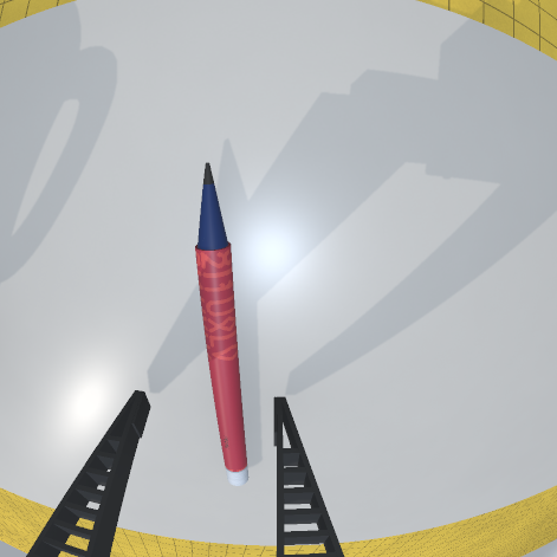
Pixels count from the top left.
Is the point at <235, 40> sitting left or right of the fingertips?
right
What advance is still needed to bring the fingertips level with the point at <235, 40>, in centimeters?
2.4 centimeters
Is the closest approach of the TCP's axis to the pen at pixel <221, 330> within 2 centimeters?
no
